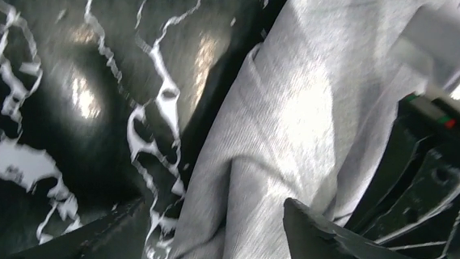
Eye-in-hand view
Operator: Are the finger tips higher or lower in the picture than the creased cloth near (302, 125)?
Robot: lower
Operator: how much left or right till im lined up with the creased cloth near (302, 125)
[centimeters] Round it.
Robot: 5 centimetres right
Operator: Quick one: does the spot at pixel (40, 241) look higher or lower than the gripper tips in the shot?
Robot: lower
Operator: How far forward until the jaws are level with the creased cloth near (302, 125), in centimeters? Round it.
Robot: 4 centimetres
